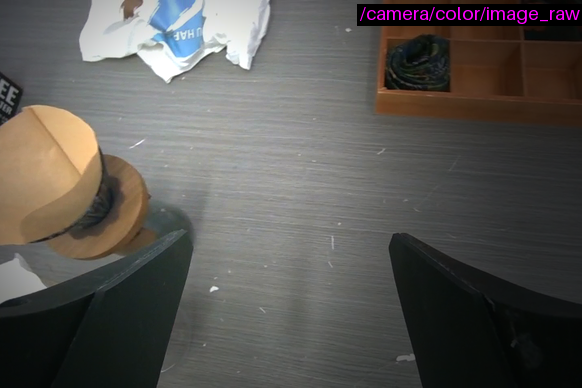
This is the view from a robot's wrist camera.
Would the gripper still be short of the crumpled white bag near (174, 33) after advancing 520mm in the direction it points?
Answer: No
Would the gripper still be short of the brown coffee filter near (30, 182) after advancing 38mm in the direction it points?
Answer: Yes
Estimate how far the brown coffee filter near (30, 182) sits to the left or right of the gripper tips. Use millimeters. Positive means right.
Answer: -180
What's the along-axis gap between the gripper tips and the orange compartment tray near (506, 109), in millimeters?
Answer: 275
